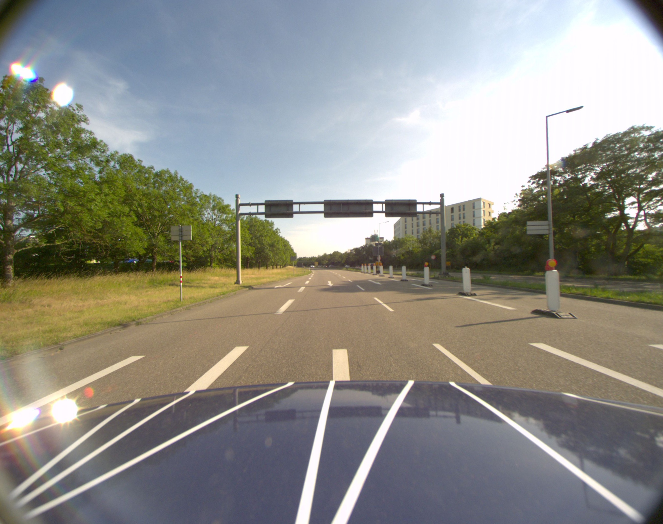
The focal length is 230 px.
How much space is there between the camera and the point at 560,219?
71.2ft

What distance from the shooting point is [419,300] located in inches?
393

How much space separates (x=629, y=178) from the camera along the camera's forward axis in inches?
651

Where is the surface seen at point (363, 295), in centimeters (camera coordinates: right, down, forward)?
(154, 158, 1186)

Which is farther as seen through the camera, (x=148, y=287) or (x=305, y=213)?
(x=305, y=213)

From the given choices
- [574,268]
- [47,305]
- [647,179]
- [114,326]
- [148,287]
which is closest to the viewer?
[114,326]

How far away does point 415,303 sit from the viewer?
9248mm

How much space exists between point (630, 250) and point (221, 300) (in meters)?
39.3

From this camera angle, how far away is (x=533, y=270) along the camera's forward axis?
94.9ft

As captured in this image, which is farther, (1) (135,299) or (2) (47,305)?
(1) (135,299)

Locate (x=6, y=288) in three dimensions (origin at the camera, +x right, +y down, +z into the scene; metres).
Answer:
(-16.29, 1.22, 11.61)

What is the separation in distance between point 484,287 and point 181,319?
15.0 meters

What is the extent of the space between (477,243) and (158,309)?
4080 cm

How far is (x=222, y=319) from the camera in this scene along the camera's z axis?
24.8ft

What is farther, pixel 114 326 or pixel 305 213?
pixel 305 213

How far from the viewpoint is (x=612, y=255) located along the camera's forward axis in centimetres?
2205

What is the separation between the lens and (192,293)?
14.1m

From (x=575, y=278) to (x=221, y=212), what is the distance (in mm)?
38545

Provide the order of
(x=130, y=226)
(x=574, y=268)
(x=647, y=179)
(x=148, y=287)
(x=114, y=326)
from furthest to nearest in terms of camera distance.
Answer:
(x=574, y=268) > (x=647, y=179) > (x=148, y=287) > (x=130, y=226) > (x=114, y=326)

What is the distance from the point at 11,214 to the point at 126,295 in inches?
267

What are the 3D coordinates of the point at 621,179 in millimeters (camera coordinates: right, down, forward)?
(20896, -6168, 16846)

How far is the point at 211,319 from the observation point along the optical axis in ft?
24.6

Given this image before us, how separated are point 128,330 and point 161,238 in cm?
1485
